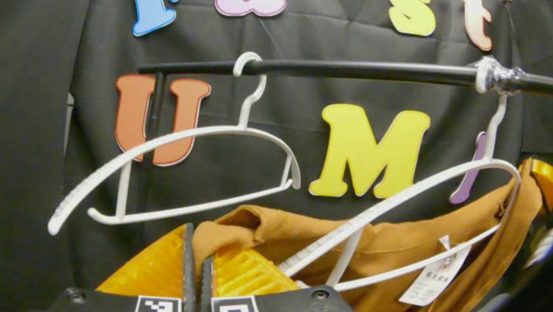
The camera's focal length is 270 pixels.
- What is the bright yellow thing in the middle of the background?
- It is a decorative letter M.
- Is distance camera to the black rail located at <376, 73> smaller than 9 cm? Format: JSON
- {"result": false}
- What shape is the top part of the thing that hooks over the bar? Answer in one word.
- Curved
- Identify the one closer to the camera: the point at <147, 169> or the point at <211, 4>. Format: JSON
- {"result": "point at <147, 169>"}
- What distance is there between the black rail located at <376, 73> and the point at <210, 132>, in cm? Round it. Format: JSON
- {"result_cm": 15}
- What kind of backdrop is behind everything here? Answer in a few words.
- Dark fabric with colorful letters
